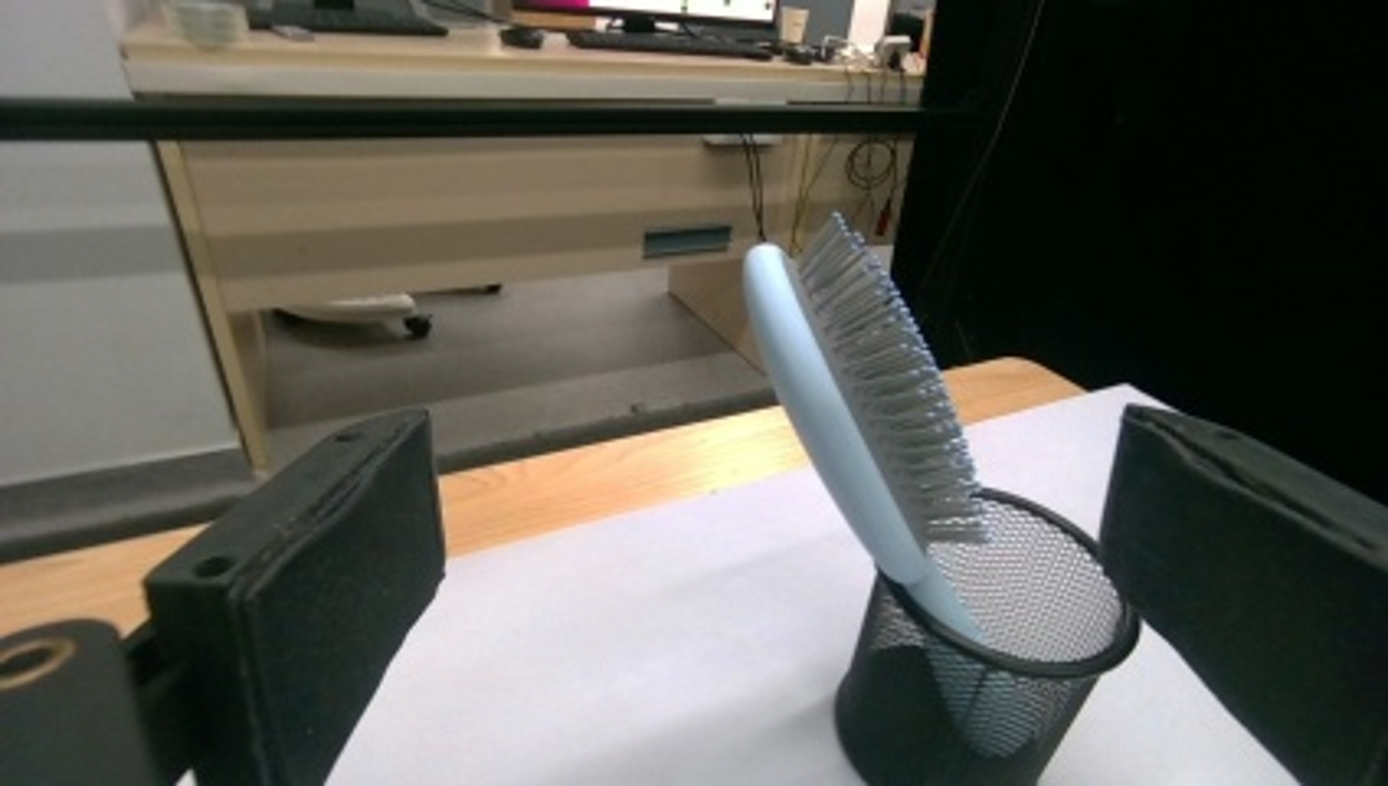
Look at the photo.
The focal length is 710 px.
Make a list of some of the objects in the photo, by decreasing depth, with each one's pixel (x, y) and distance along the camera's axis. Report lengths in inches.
black keyboard: [581, 37], 57.6 in
beige desk: [276, 224], 46.6 in
beige desk: [492, 505], 16.9 in
white paper sheet: [702, 640], 13.1 in
black mesh pen holder: [924, 699], 9.5 in
light blue hairbrush: [842, 352], 7.5 in

